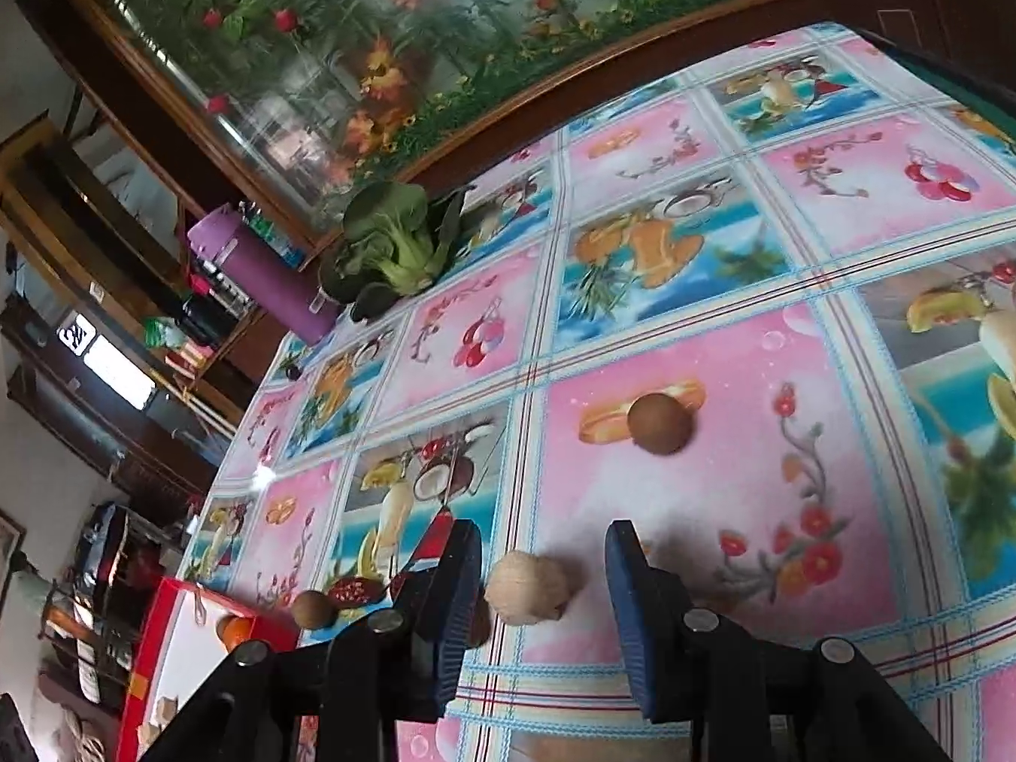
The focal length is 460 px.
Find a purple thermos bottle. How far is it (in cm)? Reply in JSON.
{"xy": [223, 241], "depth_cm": 41.4}
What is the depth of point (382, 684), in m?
0.06
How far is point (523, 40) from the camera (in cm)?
91.8
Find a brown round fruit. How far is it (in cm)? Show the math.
Position in the image: (658, 421)
Opposite edges: (632, 406), (687, 443)
Size in pixels = √((687 - 632)² + (443 - 406)²) = 66 px
Real size ≈ 2.3 cm
Depth = focal length · real size / size in pixels = 460 · 2.3 / 66 = 16.0 cm
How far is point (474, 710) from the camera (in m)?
0.14
